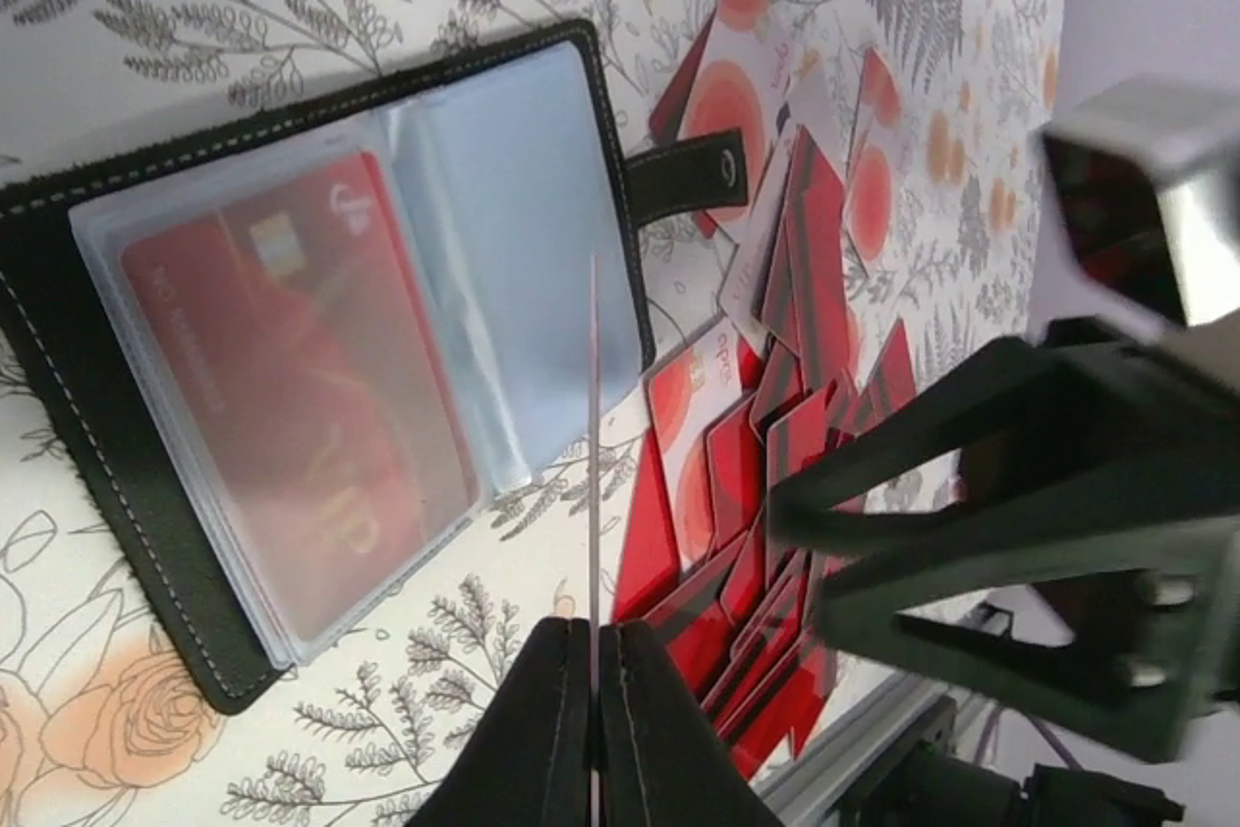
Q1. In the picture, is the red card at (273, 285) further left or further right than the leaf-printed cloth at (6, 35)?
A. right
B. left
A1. A

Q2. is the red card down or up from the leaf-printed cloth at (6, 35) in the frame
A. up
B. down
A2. B

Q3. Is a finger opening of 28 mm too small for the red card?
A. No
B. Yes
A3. B

